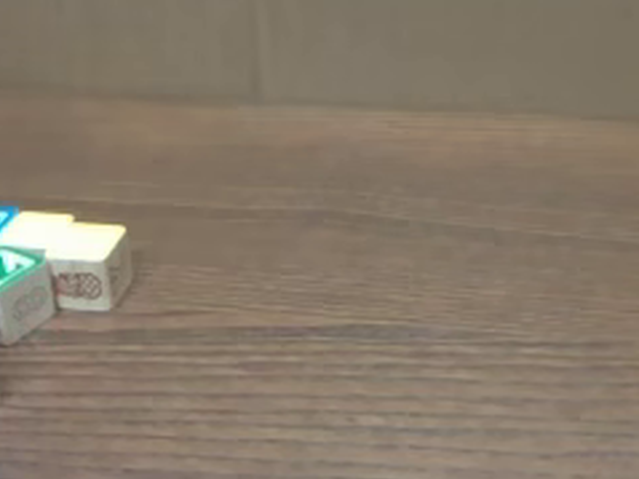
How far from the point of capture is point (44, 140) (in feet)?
1.984

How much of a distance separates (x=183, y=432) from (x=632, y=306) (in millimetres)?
220

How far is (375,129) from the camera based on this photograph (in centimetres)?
60.6

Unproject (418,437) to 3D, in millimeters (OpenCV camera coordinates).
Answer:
(41, 79, 357)

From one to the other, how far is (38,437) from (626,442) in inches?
9.25

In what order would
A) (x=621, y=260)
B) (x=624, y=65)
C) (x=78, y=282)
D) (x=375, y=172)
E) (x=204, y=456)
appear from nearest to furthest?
(x=204, y=456) < (x=78, y=282) < (x=621, y=260) < (x=375, y=172) < (x=624, y=65)

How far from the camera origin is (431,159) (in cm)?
56.3

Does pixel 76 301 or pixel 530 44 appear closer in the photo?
pixel 76 301

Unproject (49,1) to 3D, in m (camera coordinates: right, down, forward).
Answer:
(-0.199, -0.177, 0.647)

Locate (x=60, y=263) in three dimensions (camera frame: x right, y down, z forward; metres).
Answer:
(-0.121, 0.010, 0.425)

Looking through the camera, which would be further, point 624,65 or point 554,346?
point 624,65

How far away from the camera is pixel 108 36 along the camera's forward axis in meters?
0.652

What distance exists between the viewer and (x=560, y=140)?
22.84 inches

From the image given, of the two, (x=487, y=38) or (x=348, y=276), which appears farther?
(x=487, y=38)

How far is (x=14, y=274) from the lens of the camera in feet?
1.352

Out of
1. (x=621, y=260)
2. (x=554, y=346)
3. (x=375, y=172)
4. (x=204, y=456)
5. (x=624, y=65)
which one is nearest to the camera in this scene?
(x=204, y=456)

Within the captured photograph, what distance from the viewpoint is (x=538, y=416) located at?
1.192ft

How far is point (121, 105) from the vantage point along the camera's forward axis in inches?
25.86

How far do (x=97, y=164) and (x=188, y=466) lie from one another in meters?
0.278

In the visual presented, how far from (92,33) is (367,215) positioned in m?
0.284

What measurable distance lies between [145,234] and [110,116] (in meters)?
0.174

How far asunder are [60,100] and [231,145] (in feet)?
0.522

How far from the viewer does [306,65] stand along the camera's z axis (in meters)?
0.633
